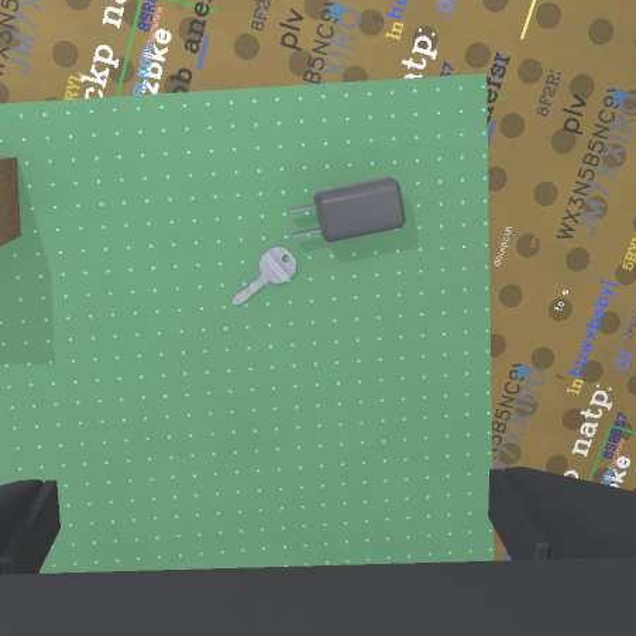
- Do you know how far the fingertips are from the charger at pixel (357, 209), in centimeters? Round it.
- 26 centimeters in a straight line.
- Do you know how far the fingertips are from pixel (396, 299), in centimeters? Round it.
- 29 centimeters in a straight line.
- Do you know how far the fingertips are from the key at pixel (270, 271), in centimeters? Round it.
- 28 centimeters in a straight line.
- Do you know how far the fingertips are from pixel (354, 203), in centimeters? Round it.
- 26 centimeters in a straight line.
